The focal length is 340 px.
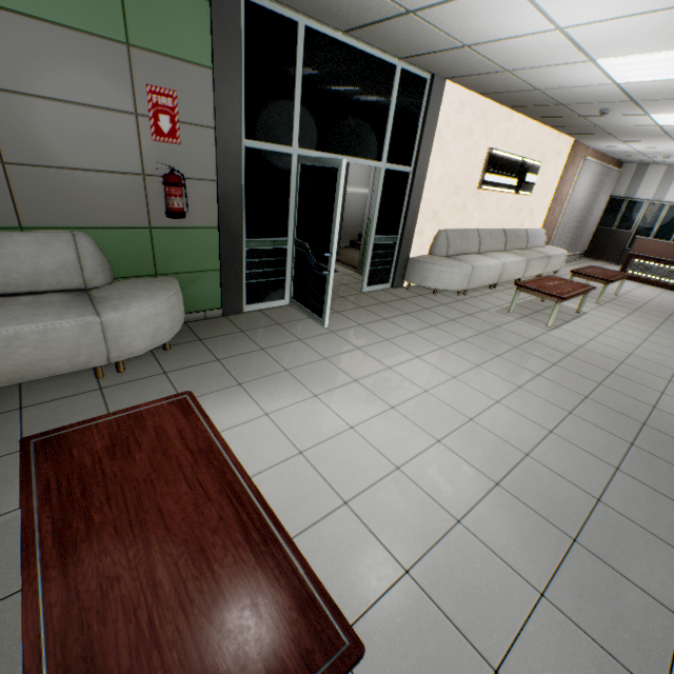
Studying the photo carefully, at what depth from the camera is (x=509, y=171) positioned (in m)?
7.24

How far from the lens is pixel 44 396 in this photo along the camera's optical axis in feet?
8.75

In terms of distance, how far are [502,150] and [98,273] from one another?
7462 millimetres

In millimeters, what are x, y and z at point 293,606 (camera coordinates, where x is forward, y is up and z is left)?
(1132, -904, 147)

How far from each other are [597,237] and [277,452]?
14752 mm

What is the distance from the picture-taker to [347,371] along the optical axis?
3.53 meters

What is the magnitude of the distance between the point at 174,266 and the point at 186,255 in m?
0.19

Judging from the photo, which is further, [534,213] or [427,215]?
[534,213]

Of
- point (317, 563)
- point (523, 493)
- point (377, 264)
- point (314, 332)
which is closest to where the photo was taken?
point (317, 563)

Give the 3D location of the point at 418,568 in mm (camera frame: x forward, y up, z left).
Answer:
(1809, -1241, -438)

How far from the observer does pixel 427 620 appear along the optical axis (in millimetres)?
1596

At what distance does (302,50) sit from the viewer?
12.3ft

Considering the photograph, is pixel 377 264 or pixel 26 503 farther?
pixel 377 264

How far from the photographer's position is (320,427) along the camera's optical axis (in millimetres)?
2715

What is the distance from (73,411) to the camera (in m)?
2.56

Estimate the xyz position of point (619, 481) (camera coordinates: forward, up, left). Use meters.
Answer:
(2.55, -1.10, -2.14)

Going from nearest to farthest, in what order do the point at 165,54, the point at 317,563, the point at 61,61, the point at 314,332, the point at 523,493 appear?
the point at 317,563
the point at 523,493
the point at 61,61
the point at 165,54
the point at 314,332

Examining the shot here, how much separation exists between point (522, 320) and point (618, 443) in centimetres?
297

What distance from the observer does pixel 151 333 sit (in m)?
3.10

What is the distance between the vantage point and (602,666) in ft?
4.98

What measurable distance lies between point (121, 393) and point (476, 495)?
9.36 feet

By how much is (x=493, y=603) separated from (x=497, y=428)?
152 cm

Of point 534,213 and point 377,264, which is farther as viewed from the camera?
point 534,213
